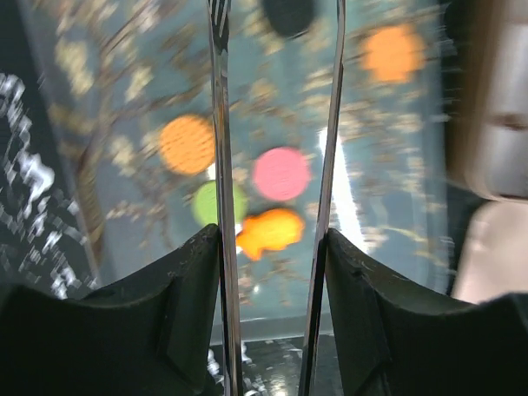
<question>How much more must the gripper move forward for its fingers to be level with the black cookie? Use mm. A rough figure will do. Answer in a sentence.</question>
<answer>It's 188 millimetres.</answer>
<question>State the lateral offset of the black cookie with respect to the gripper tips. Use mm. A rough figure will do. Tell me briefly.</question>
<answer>Probably 8 millimetres right.</answer>
